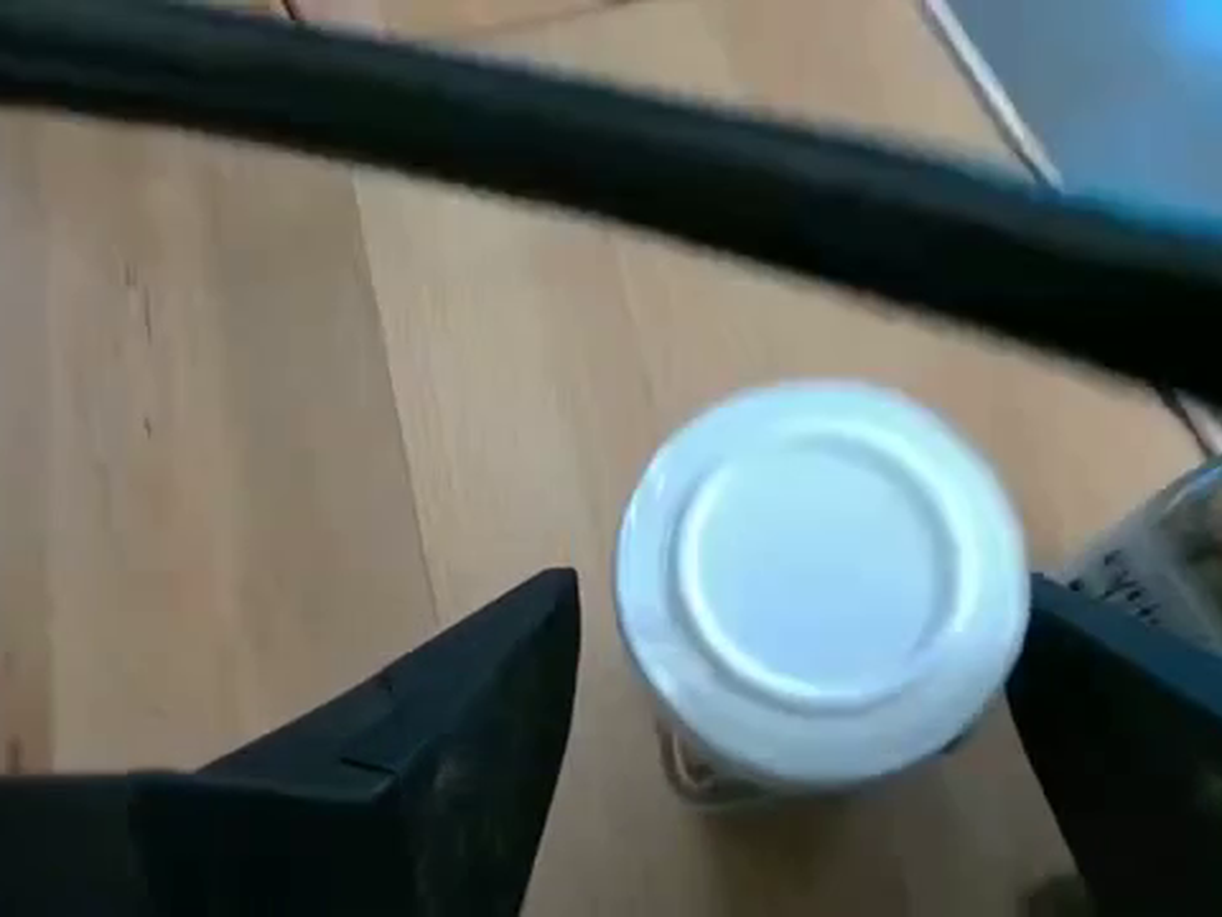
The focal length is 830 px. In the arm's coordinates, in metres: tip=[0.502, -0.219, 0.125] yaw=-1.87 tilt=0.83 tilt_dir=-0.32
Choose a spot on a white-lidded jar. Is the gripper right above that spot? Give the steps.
White-lidded jar: pixel (823, 584)
Spot straight below the gripper: (791, 603)
Offset right in the picture ≈ 0.001 m
Offset up in the picture ≈ -0.005 m, ignoring height (the point only appears above the landing spot because of the viewpoint)
Picture right, in the arm's axes = (cos(yaw), sin(yaw)) = (cos(-1.87), sin(-1.87)) = (-0.295, -0.956)
Picture up, in the arm's axes = (-sin(yaw), cos(yaw)) = (0.956, -0.295)
Move = offset right × picture right + offset up × picture up = 0.001 × (-0.295, -0.956) + (-0.005) × (0.956, -0.295) = (-0.005, 0.001) m
New position = tip + move = (0.502, -0.219) + (-0.005, 0.001) = (0.497, -0.218) m
Distance to move = √((-0.005)² + 0.001²) = 0.005 m
Lined up (within 0.02 m)? 0.005 < 0.02, so yes
